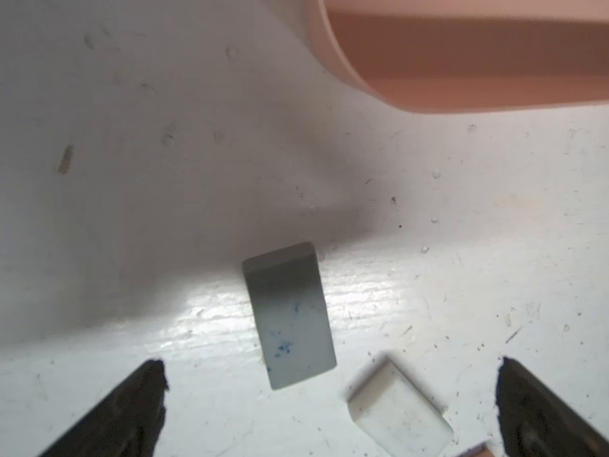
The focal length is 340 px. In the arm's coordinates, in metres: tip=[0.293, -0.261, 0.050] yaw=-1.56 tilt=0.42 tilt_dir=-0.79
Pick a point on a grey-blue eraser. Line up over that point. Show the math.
Grey-blue eraser: pixel (294, 314)
Where the gripper would land: (305, 322)
Gap right in the image: about -0.004 m
Gap up in the image: about 0.004 m
Image right, in the arm's axes = (cos(yaw), sin(yaw)) = (cos(-1.56), sin(-1.56)) = (0.011, -1.000)
Image up, in the arm's axes = (-sin(yaw), cos(yaw)) = (1.000, 0.011)
Move = gap right * image right + gap up * image up = -0.004 * (0.011, -1.000) + 0.004 * (1.000, 0.011) = (0.004, 0.004) m
New position = tip + move = (0.293, -0.261) + (0.004, 0.004) = (0.297, -0.257) m
Distance to move = sqrt(0.004^2 + 0.004^2) = 0.006 m
Already lined up (within 0.02 m)? 0.006 < 0.02, so yes
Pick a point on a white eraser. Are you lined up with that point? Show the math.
White eraser: pixel (398, 411)
Where the gripper would land: (305, 322)
Gap right in the image: about 0.038 m
Gap up in the image: about -0.043 m
Image right, in the arm's axes = (cos(yaw), sin(yaw)) = (cos(-1.56), sin(-1.56)) = (0.011, -1.000)
Image up, in the arm's axes = (-sin(yaw), cos(yaw)) = (1.000, 0.011)
Move = gap right * image right + gap up * image up = 0.038 * (0.011, -1.000) + (-0.043) * (1.000, 0.011) = (-0.043, -0.038) m
New position = tip + move = (0.293, -0.261) + (-0.043, -0.038) = (0.250, -0.299) m
Distance to move = sqrt((-0.043)^2 + (-0.038)^2) = 0.057 m
Lined up (within 0.02 m)? 0.057 >= 0.02, so no
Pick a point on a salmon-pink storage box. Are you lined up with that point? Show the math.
Salmon-pink storage box: pixel (528, 15)
Where the gripper would land: (305, 322)
Gap right in the image: about 0.086 m
Gap up in the image: about 0.100 m
Image right, in the arm's axes = (cos(yaw), sin(yaw)) = (cos(-1.56), sin(-1.56)) = (0.011, -1.000)
Image up, in the arm's axes = (-sin(yaw), cos(yaw)) = (1.000, 0.011)
Move = gap right * image right + gap up * image up = 0.086 * (0.011, -1.000) + 0.100 * (1.000, 0.011) = (0.101, -0.085) m
New position = tip + move = (0.293, -0.261) + (0.101, -0.085) = (0.394, -0.346) m
Distance to move = sqrt(0.101^2 + (-0.085)^2) = 0.132 m
Lined up (within 0.02 m)? 0.132 >= 0.02, so no
